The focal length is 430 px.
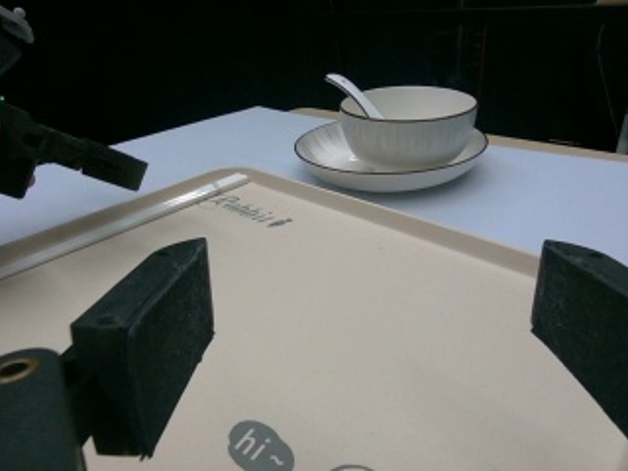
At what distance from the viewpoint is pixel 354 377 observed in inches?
7.77

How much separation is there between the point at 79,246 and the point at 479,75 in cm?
228.2

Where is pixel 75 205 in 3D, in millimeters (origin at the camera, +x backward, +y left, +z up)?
(-416, 225, 29)

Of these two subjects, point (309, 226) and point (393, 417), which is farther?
point (309, 226)

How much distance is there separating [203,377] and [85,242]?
0.192 meters

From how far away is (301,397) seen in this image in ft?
0.625

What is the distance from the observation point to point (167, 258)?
88 mm

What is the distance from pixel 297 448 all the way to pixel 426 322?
94mm

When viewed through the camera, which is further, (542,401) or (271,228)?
(271,228)

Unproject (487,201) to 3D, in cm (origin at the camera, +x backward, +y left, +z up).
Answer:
(-34.6, -14.4, 2.8)

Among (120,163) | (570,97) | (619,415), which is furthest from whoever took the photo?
(570,97)

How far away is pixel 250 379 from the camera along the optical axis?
0.665 feet

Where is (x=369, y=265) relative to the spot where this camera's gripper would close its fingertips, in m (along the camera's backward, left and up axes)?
(-0.164, -0.022, -0.013)

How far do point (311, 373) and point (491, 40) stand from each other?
2335mm

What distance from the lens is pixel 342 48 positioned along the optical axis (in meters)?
1.973

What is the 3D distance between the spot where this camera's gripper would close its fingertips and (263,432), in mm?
105

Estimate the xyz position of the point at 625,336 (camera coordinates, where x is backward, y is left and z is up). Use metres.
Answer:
(-0.072, -0.055, -0.018)

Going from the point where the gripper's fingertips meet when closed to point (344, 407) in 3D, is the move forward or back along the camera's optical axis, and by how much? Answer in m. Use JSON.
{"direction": "forward", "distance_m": 0.072}

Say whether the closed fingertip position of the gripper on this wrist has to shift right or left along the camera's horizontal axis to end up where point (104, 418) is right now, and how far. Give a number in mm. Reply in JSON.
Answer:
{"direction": "left", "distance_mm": 48}

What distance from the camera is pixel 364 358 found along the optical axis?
0.207 metres

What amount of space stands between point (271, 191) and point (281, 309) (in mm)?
172

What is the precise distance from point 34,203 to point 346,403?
1.277ft

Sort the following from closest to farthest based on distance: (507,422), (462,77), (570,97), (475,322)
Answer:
(507,422)
(475,322)
(570,97)
(462,77)

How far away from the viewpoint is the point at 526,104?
2045 mm

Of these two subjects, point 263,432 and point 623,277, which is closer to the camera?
point 623,277

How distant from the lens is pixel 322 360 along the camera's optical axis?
20.9cm

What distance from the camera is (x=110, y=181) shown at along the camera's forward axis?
12.50 inches
